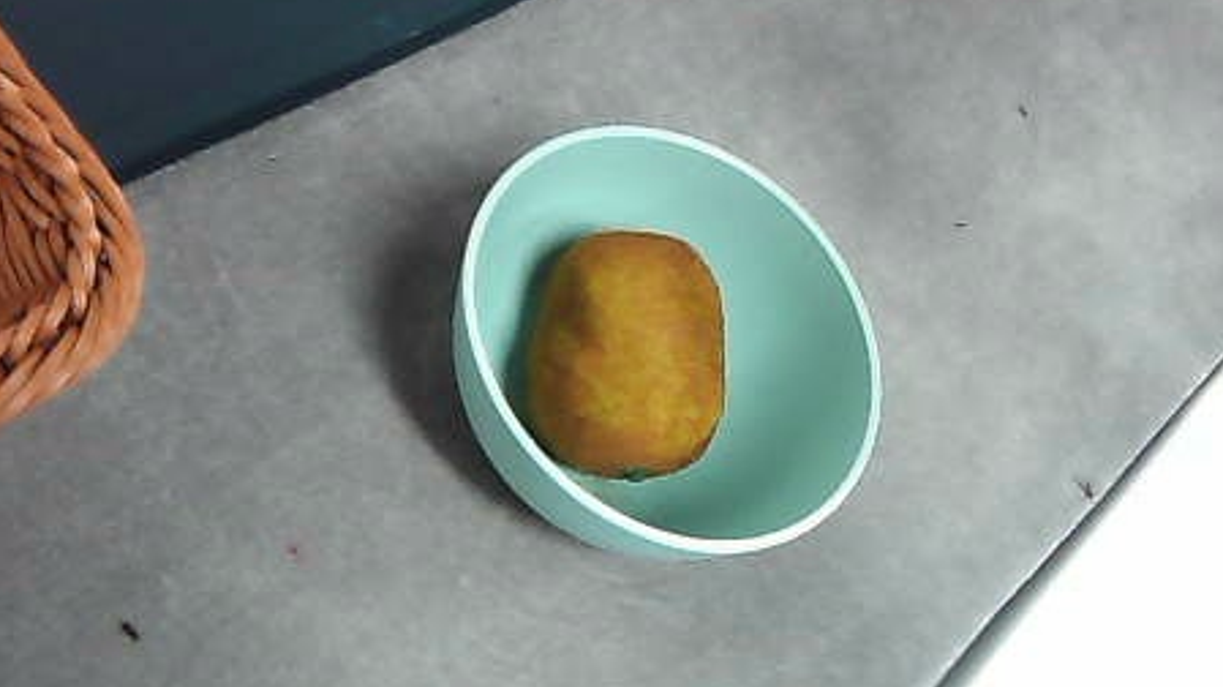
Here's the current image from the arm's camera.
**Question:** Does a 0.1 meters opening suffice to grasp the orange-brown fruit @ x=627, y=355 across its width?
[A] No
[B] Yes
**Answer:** [B] Yes

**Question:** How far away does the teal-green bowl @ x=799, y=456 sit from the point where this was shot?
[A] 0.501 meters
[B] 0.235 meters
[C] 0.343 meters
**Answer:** [C] 0.343 meters

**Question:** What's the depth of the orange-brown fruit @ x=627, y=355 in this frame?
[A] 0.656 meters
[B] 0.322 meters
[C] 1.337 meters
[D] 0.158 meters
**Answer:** [B] 0.322 meters

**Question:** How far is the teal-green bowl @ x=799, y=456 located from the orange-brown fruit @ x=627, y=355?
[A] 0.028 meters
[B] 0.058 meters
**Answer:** [B] 0.058 meters

